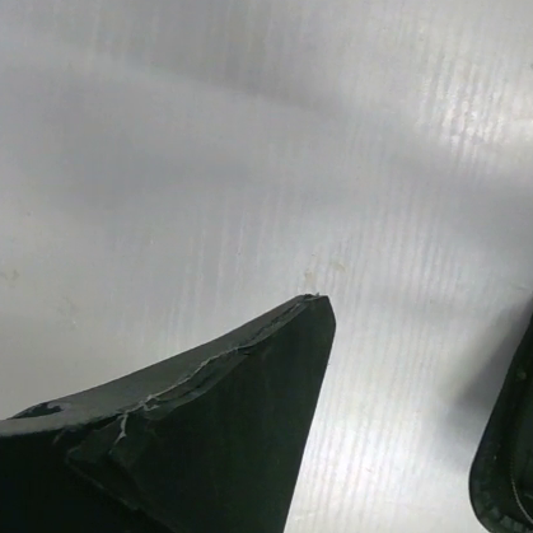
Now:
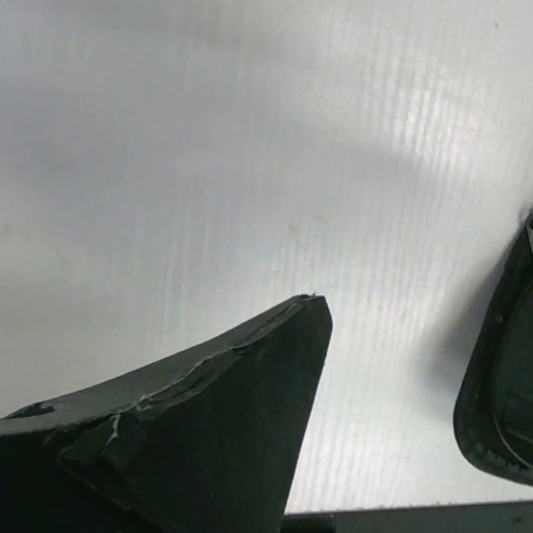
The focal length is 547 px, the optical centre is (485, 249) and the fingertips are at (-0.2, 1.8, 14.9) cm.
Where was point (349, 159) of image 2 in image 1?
[370, 207]
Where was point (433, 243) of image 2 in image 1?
[455, 293]
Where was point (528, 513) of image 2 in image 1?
out of view
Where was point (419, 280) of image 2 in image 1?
[439, 330]
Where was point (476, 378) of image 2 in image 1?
[495, 438]
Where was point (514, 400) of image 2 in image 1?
out of view
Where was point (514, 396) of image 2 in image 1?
out of view
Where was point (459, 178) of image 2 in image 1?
[486, 228]
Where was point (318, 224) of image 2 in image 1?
[335, 272]
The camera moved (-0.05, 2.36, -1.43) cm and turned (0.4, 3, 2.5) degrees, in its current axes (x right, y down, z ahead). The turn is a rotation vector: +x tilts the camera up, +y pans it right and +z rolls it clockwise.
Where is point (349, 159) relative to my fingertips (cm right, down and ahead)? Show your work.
Match in image 1: (370, 207)
Lens distortion: small
With the camera's turn undone = (370, 207) rotated by (-0.4, -3, -2.5) degrees = (338, 216)
Parallax in y = 216 - 159 = 57 px
Pixels from centre = 216 - 249 = -33 px
Depth = (focal length * move down - pixels from centre * move ahead) / parallax = (547 * 2.36 - (-33) * (-1.43)) / 57 = (1290.92 - 47.19) / 57 = 1243.73 / 57 = 21.8 cm
Right of the camera = (x - centre x) * depth / focal length = (349 - 485) * 21.8 / 547 = -5.4 cm
Down from the camera = (y - centre y) * depth / focal length = (159 - 249) * 21.8 / 547 = -3.6 cm
Offset = (right, down, depth) - fingertips = (-5.4, -3.6, 21.8) - (-0.2, 1.8, 14.9) = (-5.2, -5.4, 6.9) cm
Would the fingertips close on that exact spot? no
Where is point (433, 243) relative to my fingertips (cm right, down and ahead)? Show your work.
Match in image 1: (455, 293)
Lens distortion: small
With the camera's turn undone = (455, 293) rotated by (-0.4, -3, -2.5) degrees = (428, 299)
Parallax in y = 299 - 243 = 56 px
Pixels from centre = 299 - 249 = 50 px
Depth = (focal length * move down - pixels from centre * move ahead) / parallax = (547 * 2.36 - 50 * (-1.43)) / 56 = (1290.92 - (-71.5)) / 56 = 1362.42 / 56 = 24.3 cm
Right of the camera = (x - centre x) * depth / focal length = (433 - 485) * 24.3 / 547 = -2.3 cm
Down from the camera = (y - centre y) * depth / focal length = (243 - 249) * 24.3 / 547 = -0.3 cm
Offset = (right, down, depth) - fingertips = (-2.3, -0.3, 24.3) - (-0.2, 1.8, 14.9) = (-2.1, -2.1, 9.4) cm
Would the fingertips close on that exact spot? no
